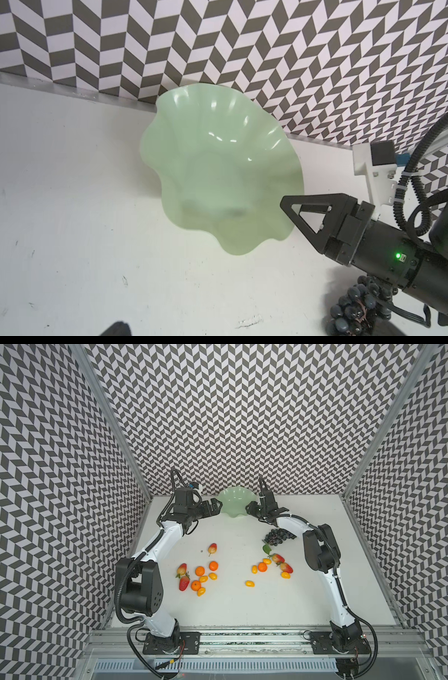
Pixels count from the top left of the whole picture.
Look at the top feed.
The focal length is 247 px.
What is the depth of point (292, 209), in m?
0.301
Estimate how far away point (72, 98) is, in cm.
31.0
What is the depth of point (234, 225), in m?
0.341
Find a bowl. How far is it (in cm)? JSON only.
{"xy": [221, 165], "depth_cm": 37.7}
